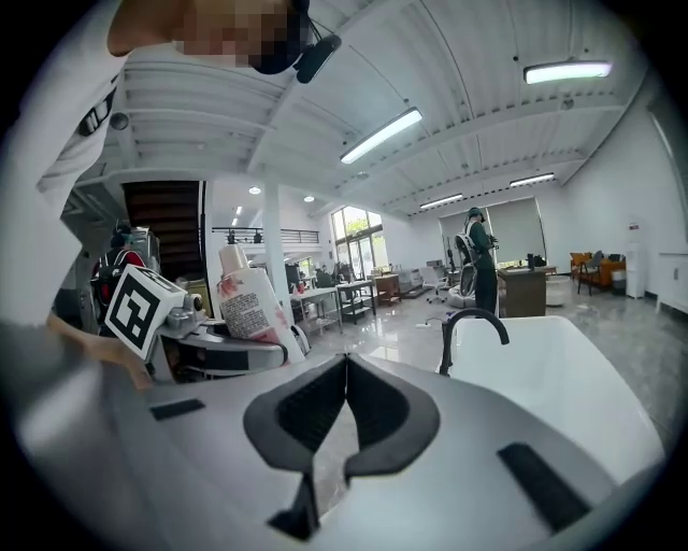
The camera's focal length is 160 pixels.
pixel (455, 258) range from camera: 491 cm
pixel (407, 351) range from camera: 186 cm
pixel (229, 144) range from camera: 157 cm
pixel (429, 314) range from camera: 302 cm
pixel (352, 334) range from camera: 274 cm
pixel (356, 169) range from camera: 287 cm
